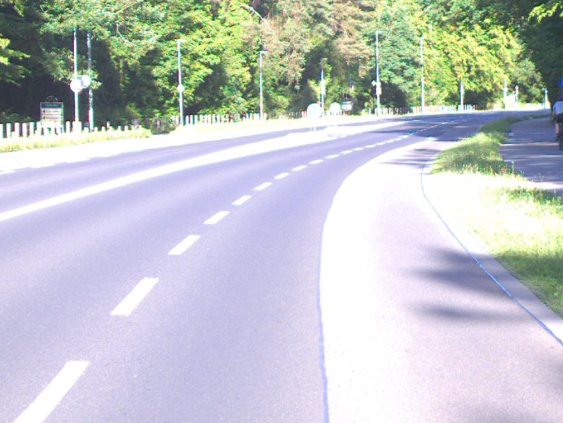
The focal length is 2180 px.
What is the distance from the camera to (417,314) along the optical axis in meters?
16.0

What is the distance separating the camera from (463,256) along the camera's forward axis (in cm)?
2230

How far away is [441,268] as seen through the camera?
20667 millimetres

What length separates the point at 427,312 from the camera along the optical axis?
16.3 meters

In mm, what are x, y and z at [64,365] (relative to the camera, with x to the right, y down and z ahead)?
(-1303, 913, 13157)

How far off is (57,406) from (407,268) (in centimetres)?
946

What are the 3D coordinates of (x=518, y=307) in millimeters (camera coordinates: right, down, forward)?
(1835, 740, 16873)

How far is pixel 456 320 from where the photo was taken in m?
15.7

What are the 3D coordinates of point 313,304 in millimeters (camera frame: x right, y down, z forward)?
(242, 709, 16892)

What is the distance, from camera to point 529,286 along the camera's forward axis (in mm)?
18836

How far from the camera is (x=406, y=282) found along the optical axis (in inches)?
753

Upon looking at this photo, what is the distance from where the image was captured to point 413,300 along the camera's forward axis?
1728 cm

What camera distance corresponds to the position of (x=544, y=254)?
21.8 metres
